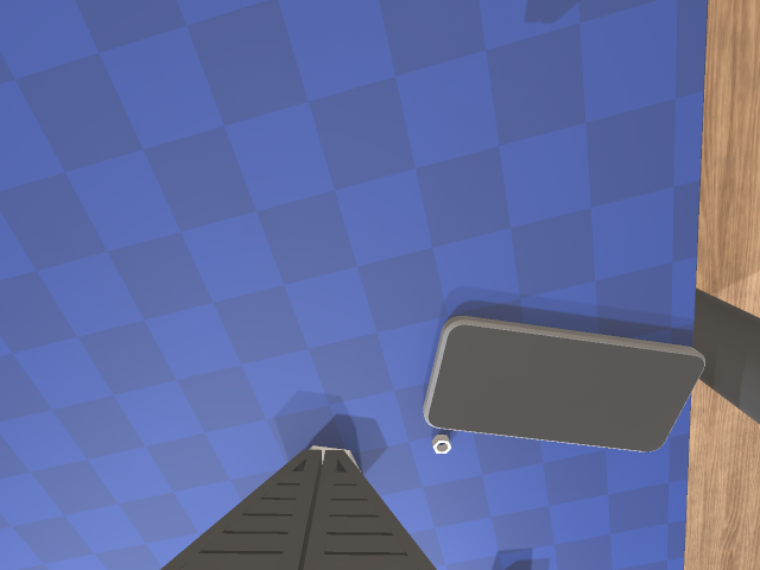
lateral offset of the surface at (546,282) from the gripper fingers? Round it. Don't use digits.
four inches to the right

What is the Euclidean distance from the gripper fingertips to the phone near (558,384)? Round it. Don't use digits.
six inches

Is the nut near (443,447) left or right of the gripper, and by how much? Round it. Don't use digits.
two inches to the right

